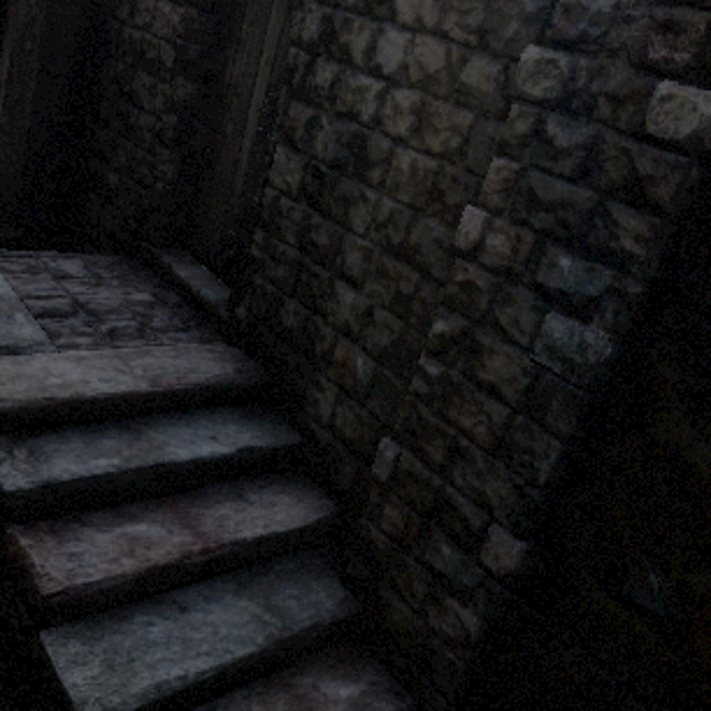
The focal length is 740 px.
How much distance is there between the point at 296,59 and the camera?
6606 mm

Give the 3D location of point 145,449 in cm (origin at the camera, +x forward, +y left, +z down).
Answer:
(592, 154, 69)

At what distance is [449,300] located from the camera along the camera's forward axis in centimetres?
499

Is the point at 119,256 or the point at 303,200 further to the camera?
the point at 119,256

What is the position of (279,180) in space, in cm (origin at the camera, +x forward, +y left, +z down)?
(692, 66, -163)

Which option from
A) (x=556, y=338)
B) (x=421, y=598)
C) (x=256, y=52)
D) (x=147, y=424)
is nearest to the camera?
(x=556, y=338)

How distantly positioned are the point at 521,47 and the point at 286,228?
2.85 meters

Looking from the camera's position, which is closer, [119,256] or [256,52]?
[256,52]

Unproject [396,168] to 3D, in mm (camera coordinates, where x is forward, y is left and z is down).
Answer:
(5781, -338, -1481)

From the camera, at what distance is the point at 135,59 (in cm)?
887

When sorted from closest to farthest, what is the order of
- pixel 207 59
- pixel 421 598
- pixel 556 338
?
pixel 556 338 → pixel 421 598 → pixel 207 59

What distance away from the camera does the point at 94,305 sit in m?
7.63

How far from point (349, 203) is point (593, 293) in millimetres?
2662

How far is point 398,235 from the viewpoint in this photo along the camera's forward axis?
19.0ft

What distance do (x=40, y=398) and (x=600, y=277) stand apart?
160 inches

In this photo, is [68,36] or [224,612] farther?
[68,36]

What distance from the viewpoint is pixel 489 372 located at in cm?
477

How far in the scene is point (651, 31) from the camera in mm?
3814

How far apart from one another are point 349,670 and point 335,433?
1847 mm

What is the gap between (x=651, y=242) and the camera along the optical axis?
153 inches

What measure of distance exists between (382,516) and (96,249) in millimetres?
6043

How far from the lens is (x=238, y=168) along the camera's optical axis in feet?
26.4

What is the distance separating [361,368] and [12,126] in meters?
5.22
